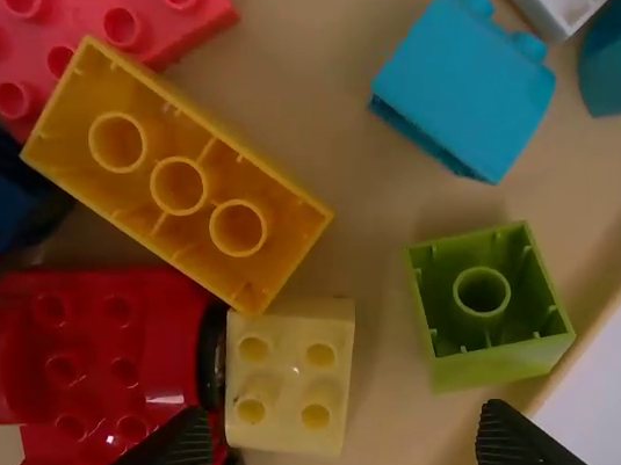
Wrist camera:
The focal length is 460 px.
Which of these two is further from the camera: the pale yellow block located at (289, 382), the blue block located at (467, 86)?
The pale yellow block.
